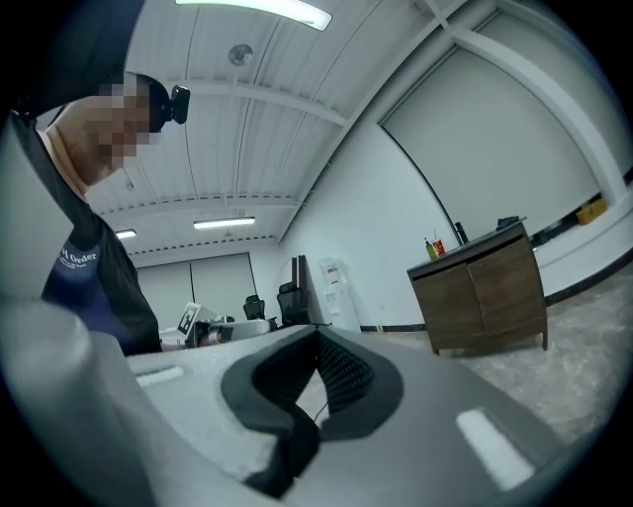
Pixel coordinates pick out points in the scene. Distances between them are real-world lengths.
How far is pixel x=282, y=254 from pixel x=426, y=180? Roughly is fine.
4.1 meters
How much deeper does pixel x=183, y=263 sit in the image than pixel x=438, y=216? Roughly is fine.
2.2 meters
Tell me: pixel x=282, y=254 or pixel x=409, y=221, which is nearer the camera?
pixel x=409, y=221
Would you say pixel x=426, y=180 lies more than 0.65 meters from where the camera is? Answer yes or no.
yes
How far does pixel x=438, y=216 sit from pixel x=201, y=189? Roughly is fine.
3.3 meters
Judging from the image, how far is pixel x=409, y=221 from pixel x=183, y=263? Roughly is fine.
5.2 meters
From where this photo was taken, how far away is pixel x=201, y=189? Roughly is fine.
2.0 meters
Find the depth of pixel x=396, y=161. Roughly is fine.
1.4 meters
